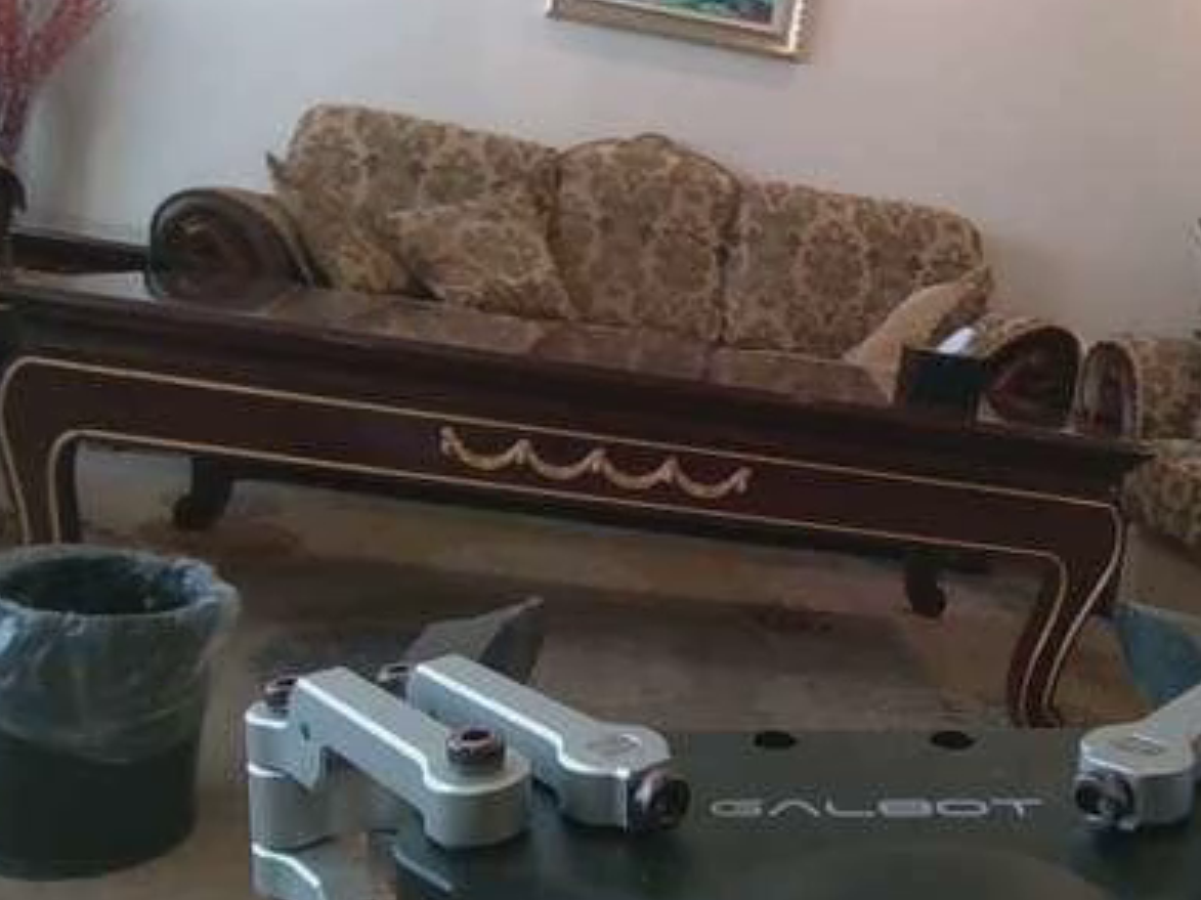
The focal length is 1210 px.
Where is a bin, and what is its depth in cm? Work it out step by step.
Pixel: (75, 695)
Opposite edges: (72, 545), (72, 876)
Span in the image = 876 - 545 = 331 px
True span: about 34.3 cm
Distance = focal length * true span / span in the image = 1210 * 34.3 / 331 = 125.4 cm
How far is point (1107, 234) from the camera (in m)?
4.04
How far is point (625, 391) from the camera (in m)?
1.76
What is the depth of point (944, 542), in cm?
186.8
